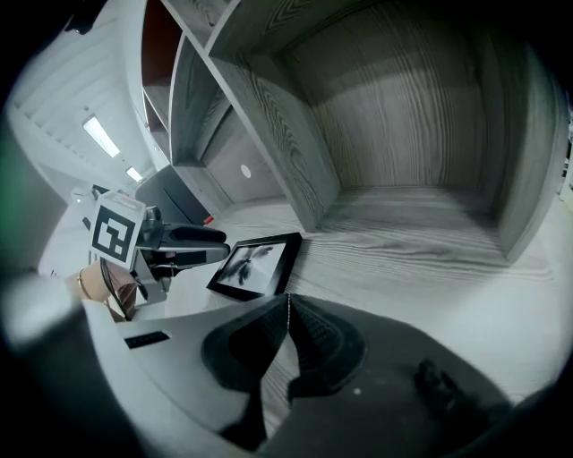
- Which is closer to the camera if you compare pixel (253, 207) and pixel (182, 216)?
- pixel (253, 207)
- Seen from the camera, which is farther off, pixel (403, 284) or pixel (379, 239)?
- pixel (379, 239)
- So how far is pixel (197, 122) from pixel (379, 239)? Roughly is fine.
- 527 millimeters
